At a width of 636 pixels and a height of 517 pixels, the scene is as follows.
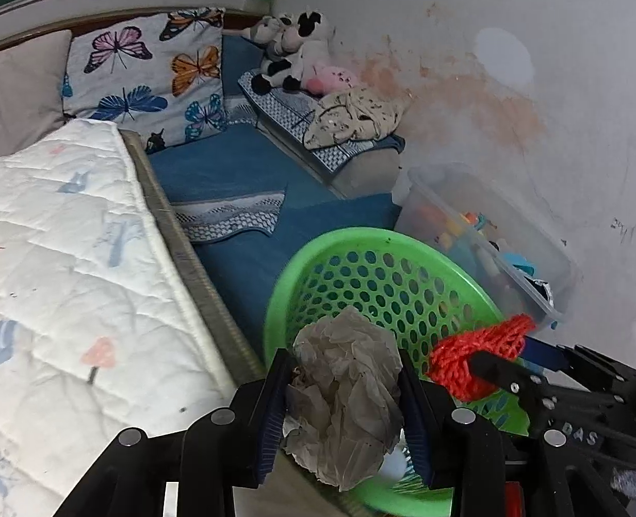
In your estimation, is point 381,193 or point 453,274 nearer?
point 453,274

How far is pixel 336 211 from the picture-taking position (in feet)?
2.892

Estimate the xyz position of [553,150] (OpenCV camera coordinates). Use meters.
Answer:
(0.580, -0.284, 0.602)

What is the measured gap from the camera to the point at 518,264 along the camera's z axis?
675 mm

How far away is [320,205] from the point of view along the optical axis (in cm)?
88.6

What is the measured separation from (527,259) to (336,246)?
2.278 feet

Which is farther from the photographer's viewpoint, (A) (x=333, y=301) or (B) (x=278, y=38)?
(B) (x=278, y=38)

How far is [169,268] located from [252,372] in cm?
10.7

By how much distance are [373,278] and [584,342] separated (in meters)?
0.757

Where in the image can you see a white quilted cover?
(30, 288)

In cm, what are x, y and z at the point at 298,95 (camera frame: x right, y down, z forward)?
(-7.5, -56.9, 100.4)

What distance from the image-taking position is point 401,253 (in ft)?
1.107

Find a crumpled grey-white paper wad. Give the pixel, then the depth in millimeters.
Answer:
(351, 391), 98 millimeters

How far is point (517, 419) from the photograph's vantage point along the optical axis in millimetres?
230

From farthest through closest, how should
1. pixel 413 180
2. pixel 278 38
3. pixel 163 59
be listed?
pixel 278 38 → pixel 163 59 → pixel 413 180

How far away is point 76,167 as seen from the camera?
0.286 metres

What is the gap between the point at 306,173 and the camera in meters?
1.003

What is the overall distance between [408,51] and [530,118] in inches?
17.50

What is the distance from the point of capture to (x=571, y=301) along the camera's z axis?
19.21 inches

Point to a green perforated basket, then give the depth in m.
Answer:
(367,257), 0.333 m
